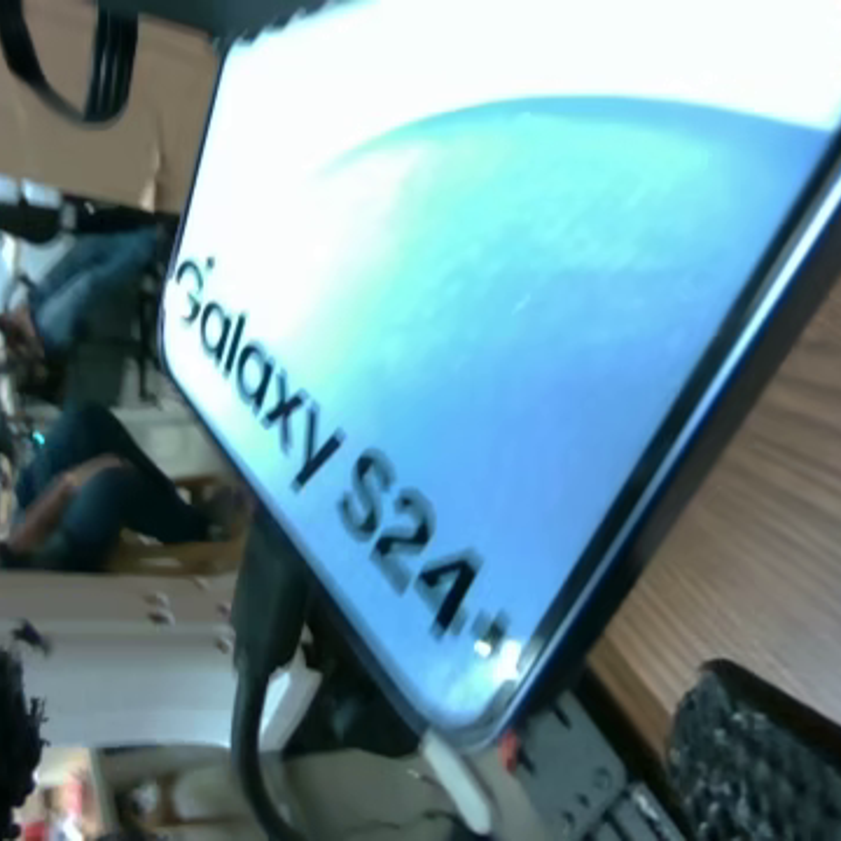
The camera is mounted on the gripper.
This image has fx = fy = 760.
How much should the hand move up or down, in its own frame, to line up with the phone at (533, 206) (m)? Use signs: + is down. -0.061
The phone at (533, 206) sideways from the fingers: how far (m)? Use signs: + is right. +0.013
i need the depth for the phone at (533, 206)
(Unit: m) 0.059
